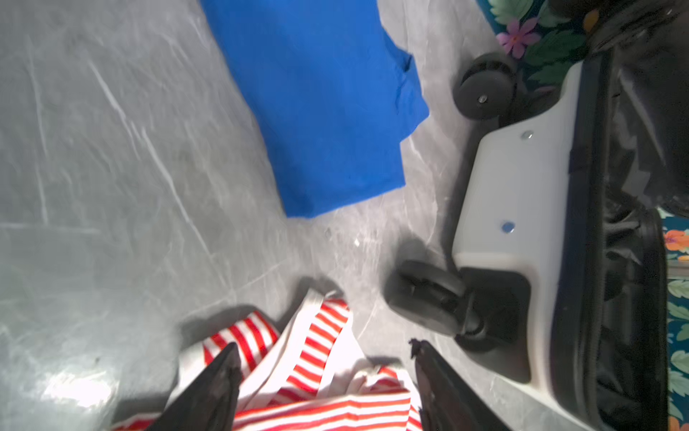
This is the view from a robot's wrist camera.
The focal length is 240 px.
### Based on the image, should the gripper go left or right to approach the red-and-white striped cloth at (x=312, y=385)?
left

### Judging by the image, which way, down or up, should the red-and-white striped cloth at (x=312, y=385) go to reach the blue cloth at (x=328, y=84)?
up

